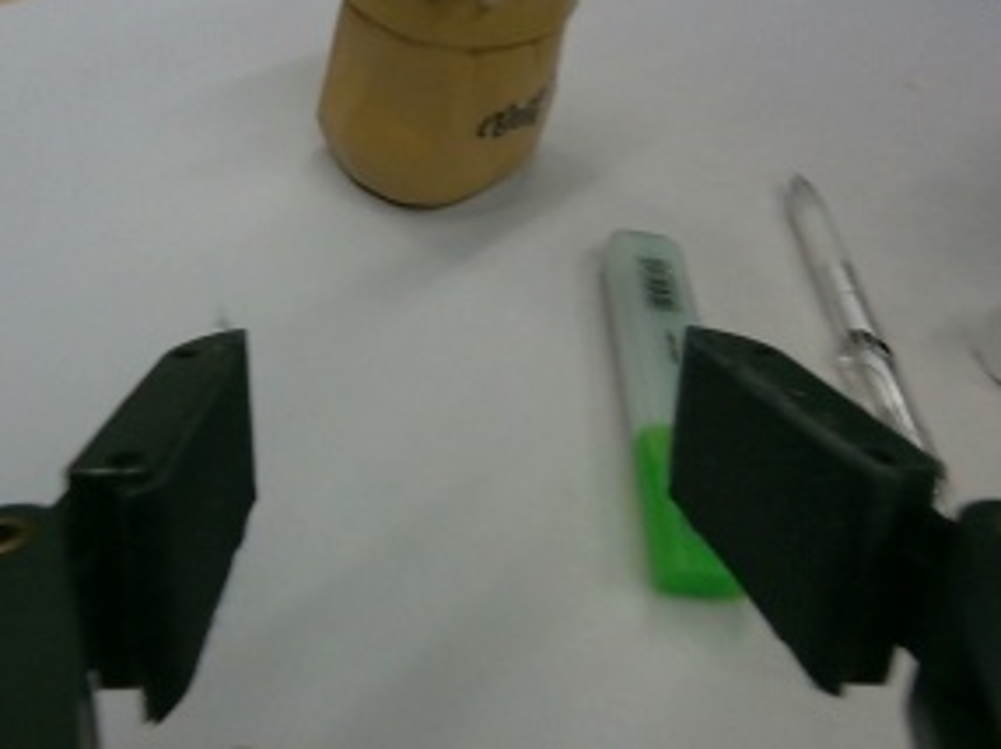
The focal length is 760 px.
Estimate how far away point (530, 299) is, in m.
0.243
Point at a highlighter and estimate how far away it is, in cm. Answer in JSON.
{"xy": [649, 299], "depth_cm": 22.5}
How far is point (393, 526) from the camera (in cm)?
18.5
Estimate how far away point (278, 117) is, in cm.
29.8
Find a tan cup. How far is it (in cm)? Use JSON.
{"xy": [439, 85], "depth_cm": 23.7}
